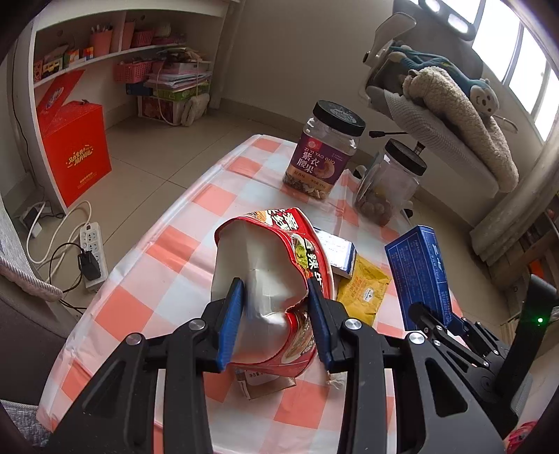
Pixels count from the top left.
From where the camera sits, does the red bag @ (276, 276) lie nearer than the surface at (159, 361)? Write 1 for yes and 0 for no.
0
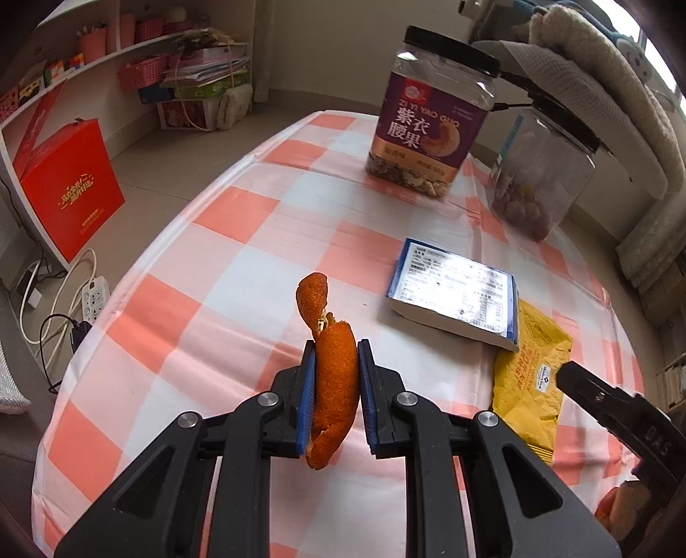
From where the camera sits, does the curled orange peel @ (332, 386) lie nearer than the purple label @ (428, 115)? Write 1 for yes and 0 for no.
1
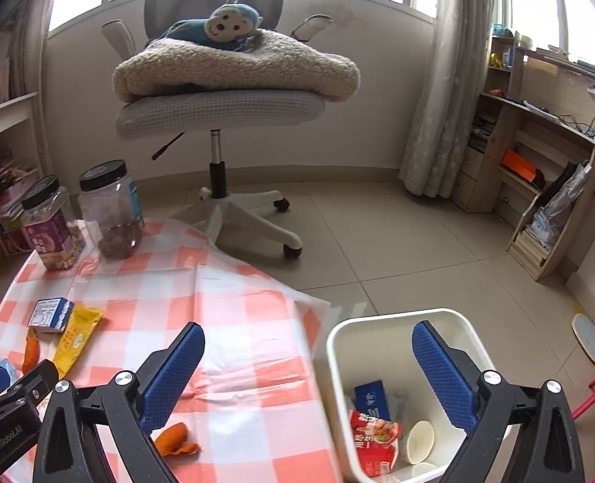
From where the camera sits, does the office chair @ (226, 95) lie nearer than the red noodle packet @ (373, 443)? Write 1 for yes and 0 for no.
0
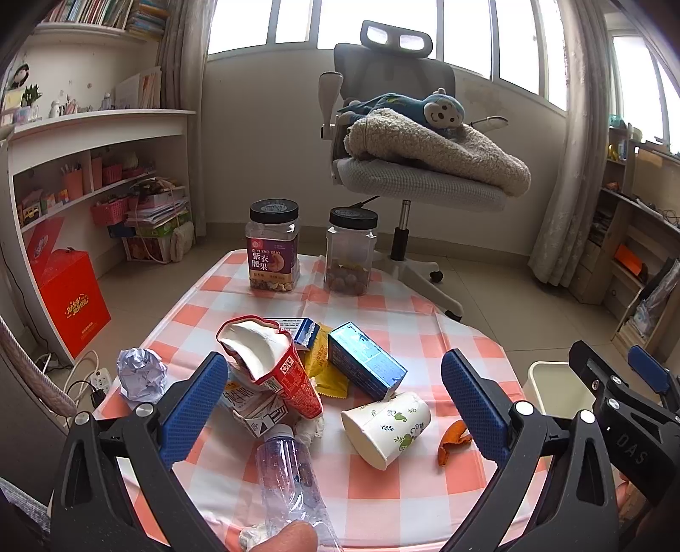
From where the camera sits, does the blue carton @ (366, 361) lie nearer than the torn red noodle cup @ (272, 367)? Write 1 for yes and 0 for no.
0
